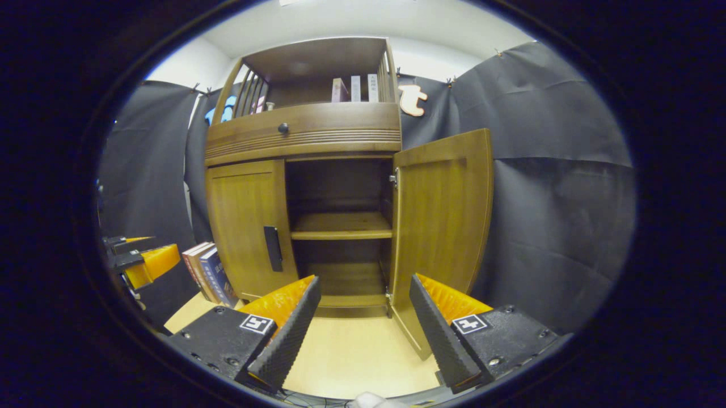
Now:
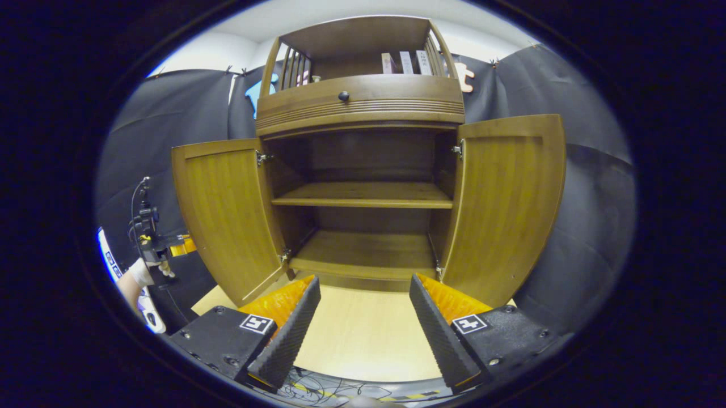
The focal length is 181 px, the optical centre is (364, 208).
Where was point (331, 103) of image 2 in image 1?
[272, 135]
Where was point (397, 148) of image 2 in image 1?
[343, 177]
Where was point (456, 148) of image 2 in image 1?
[392, 177]
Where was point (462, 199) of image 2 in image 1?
[399, 227]
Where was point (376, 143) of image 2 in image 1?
[322, 173]
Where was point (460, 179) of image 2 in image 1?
[396, 208]
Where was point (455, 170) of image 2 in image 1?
[392, 200]
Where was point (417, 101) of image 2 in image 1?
[353, 130]
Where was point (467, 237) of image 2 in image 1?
[408, 264]
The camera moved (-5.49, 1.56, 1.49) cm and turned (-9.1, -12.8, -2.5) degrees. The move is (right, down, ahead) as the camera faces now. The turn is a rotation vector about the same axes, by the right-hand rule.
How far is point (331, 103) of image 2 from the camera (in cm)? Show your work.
In image 1: (272, 135)
Lens distortion: too large to triangulate
Depth ≈ 37.5 cm
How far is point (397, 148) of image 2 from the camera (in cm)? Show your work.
In image 1: (343, 177)
Lens distortion: too large to triangulate
Depth ≈ 72.3 cm
